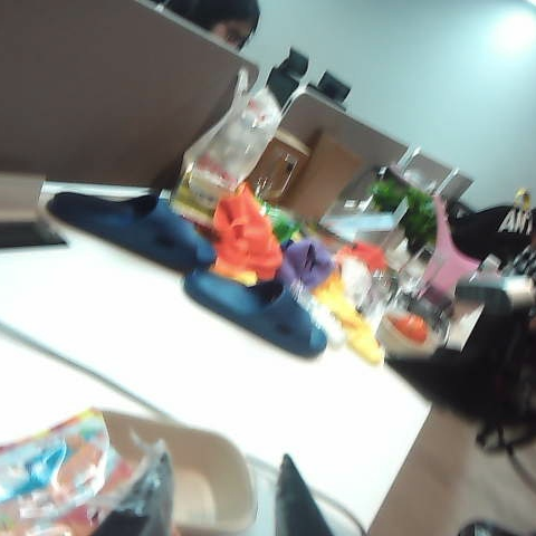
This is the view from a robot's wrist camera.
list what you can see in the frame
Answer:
Dark blue slippers, orange, purple and yellow cloth-like items, a clear plastic bag, a tan tray, a colourful plastic package, a white table, grey partitions and part of a person's head.
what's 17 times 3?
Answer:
17 times 3 is 51.
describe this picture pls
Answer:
A tilted, blurry view of a white table in an office-like room, with a pair of dark blue slippers, a pile of colourful items and a tan tray near the gripper.
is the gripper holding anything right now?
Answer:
Nothing that I can see
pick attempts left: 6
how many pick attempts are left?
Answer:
There are 6 pick attempts left.
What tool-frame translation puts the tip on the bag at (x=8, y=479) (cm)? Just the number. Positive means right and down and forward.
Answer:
-12.9, 14.4, 11.2
